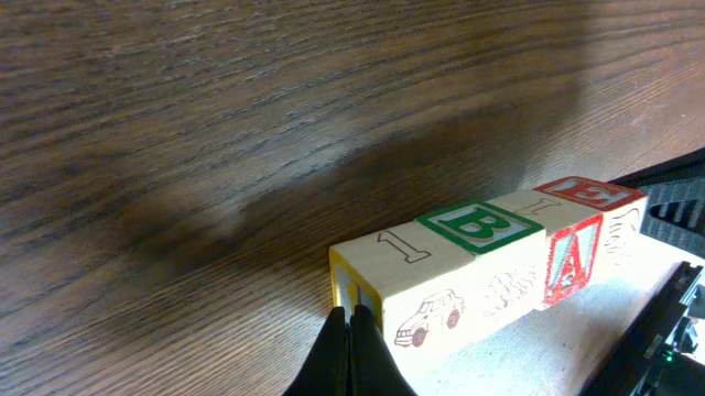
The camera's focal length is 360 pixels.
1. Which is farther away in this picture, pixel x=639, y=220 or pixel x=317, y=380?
Pixel x=639, y=220.
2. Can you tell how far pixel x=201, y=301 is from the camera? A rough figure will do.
9 cm.
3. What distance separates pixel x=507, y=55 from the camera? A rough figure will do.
13 cm.
